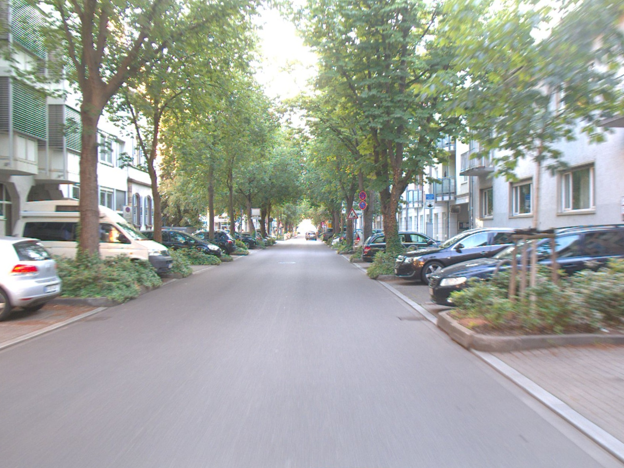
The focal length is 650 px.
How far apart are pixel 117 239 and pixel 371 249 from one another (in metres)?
11.0

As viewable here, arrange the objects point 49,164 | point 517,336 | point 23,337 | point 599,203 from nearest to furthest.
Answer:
point 517,336 → point 23,337 → point 599,203 → point 49,164

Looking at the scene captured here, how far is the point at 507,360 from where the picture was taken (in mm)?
7683

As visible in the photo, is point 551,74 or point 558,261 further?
point 558,261

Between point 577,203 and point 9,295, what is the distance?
1764cm

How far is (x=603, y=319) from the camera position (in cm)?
849

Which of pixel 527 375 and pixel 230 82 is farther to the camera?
pixel 230 82

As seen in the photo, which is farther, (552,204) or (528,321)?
(552,204)

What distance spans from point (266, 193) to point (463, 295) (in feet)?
200

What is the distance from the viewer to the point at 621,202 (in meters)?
18.2

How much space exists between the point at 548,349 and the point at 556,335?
28cm

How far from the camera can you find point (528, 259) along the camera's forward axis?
1148 cm

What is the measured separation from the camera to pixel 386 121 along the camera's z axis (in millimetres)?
20379

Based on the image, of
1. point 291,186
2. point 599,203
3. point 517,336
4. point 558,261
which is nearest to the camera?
point 517,336

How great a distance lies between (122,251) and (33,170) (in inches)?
235

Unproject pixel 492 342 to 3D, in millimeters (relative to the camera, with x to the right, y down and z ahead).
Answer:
(2331, 1337, 8303)

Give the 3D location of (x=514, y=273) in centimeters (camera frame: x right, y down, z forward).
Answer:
(315, 59, 1000)

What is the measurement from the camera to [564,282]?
10328 millimetres

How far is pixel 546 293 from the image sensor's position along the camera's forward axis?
8.76 meters

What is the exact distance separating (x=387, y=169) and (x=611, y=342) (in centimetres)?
1424

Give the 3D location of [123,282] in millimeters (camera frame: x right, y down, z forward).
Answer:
(-4482, 1098, 15451)

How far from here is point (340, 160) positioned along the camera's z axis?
40076 mm

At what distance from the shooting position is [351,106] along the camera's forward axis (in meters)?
23.8
